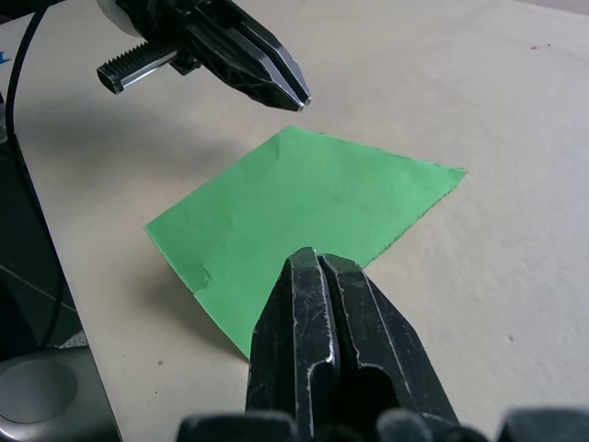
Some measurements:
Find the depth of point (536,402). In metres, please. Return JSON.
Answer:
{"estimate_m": 0.119}
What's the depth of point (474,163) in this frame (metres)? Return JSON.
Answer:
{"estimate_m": 0.181}
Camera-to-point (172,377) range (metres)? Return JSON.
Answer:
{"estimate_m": 0.146}
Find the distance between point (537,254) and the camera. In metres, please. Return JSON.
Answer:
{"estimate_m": 0.148}
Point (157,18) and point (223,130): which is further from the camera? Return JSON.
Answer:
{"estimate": "point (223,130)"}
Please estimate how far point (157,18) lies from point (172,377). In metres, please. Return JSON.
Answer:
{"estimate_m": 0.175}
